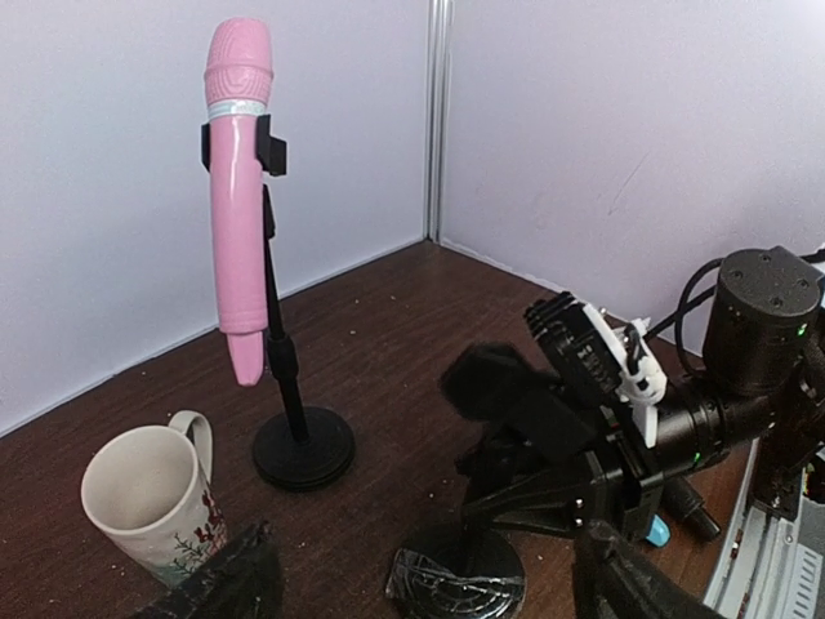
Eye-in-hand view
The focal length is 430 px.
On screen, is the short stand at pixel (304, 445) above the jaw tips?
Yes.
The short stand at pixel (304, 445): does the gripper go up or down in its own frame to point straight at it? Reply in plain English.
Move the gripper down.
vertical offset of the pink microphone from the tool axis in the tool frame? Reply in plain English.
Should be 13.9 cm up.
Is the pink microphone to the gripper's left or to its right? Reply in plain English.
Pretty sure it's left.
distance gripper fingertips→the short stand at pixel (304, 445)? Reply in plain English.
About 35.7 cm.
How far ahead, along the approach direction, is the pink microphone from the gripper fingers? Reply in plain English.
18.9 cm along the approach axis.
